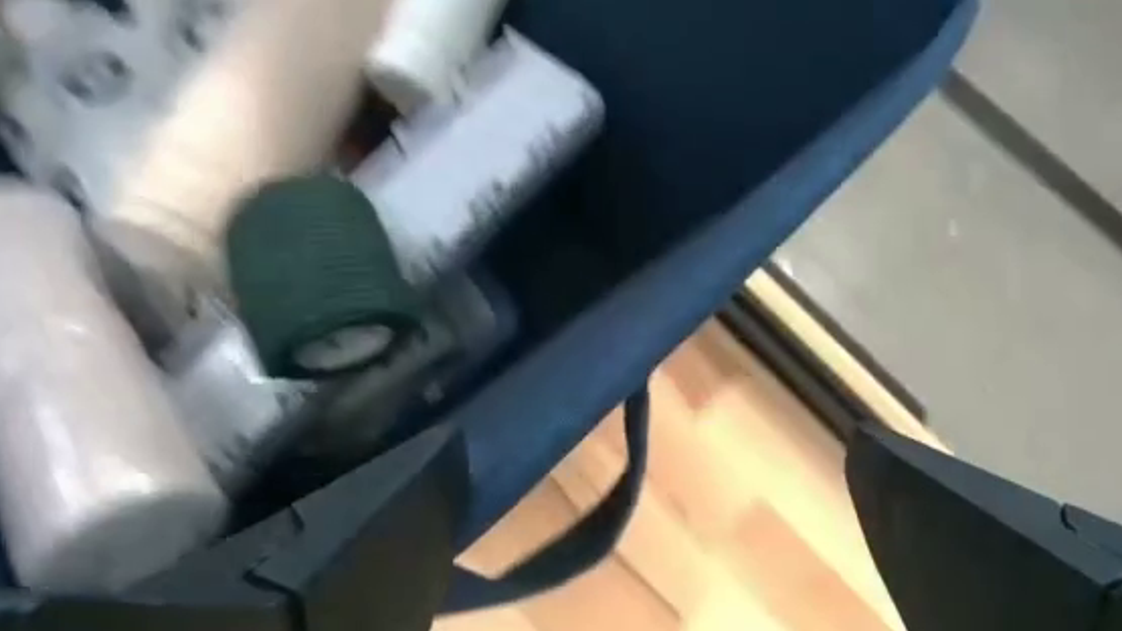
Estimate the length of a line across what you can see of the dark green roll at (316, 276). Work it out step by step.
Physical size: about 4.8 cm
Edges: (241, 316), (387, 239)
Size in pixels = sqrt((387 - 241)^2 + (316 - 239)^2) = 165 px
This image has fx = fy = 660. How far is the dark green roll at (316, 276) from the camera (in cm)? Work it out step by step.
Distance from the camera = focal length * physical size / size in pixels = 660 * 4.8 / 165 = 19.2 cm
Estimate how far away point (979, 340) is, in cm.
133.7
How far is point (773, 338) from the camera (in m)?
0.359
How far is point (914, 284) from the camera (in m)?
1.348
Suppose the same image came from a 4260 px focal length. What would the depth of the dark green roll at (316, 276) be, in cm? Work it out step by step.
Distance from the camera = focal length * physical size / size in pixels = 4260 * 4.8 / 165 = 123.9 cm
